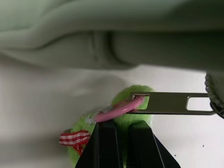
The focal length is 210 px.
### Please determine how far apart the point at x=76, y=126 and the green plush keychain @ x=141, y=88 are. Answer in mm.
41 millimetres

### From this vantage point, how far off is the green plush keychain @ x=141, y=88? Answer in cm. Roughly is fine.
9 centimetres

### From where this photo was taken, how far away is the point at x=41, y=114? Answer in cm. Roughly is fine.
10 centimetres

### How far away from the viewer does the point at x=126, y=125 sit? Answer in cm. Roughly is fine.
8 centimetres

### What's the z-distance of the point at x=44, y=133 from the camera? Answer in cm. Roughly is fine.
10 centimetres

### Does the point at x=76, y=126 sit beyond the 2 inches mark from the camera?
Yes

